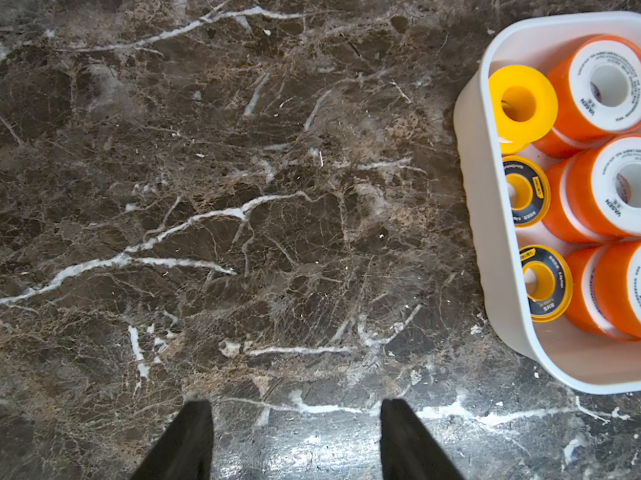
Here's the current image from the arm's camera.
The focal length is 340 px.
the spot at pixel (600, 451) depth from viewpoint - 0.306 m.
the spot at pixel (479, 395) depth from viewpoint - 0.297 m.
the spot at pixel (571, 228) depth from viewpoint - 0.291 m.
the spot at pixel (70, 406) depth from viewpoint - 0.256 m.
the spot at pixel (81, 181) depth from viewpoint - 0.268 m.
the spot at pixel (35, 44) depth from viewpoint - 0.271 m.
